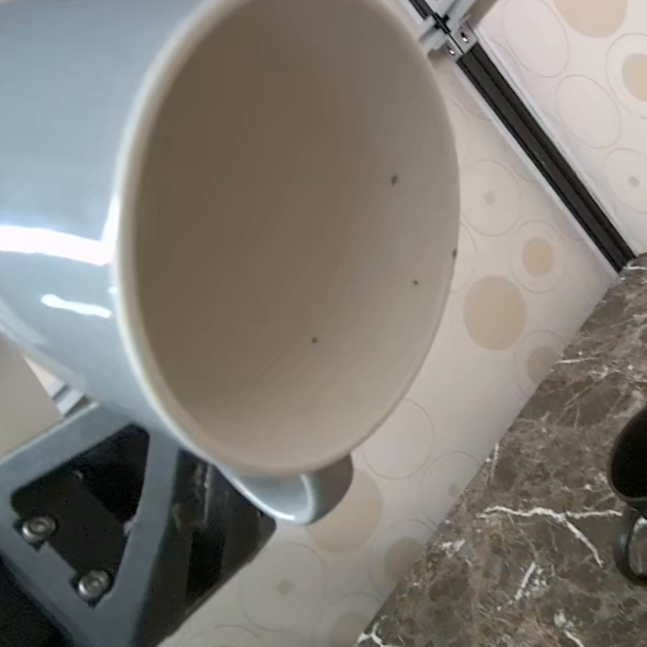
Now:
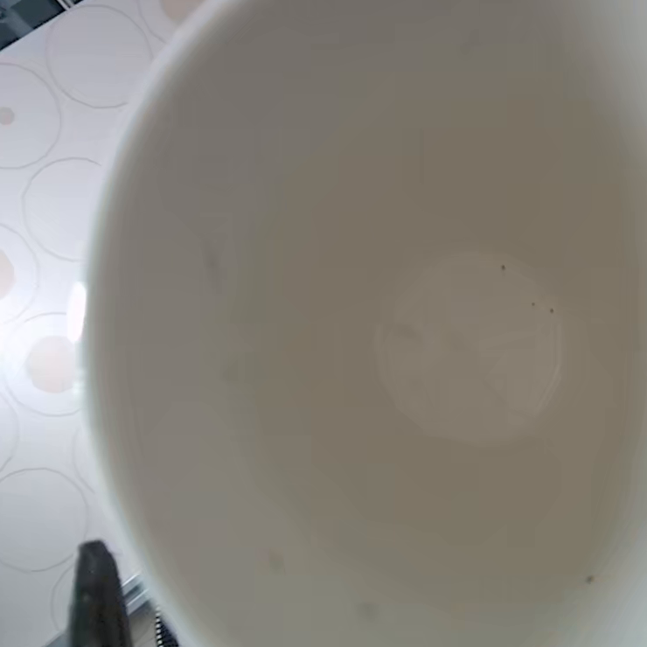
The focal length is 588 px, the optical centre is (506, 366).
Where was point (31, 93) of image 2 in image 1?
out of view
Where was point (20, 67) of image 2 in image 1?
out of view
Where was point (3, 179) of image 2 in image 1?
out of view
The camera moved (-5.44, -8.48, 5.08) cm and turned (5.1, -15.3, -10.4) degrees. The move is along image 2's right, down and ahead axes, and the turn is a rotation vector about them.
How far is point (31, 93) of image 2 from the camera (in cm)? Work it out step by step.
Same point in image 1: out of view, so can't triangulate
Depth ≈ 61.9 cm
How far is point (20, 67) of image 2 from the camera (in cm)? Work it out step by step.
Same point in image 1: out of view, so can't triangulate
Depth ≈ 61.5 cm
